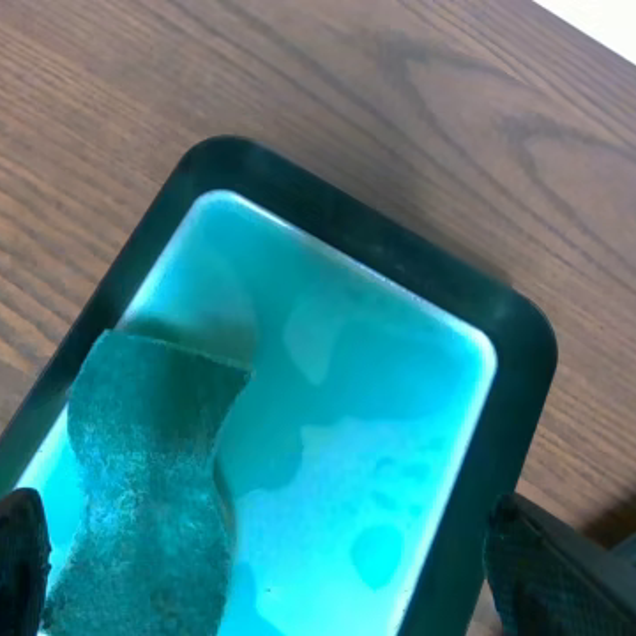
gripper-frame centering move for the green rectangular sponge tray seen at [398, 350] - 6.3 centimeters right, then 6.3 centimeters down
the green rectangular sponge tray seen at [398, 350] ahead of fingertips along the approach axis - 17.1 centimeters
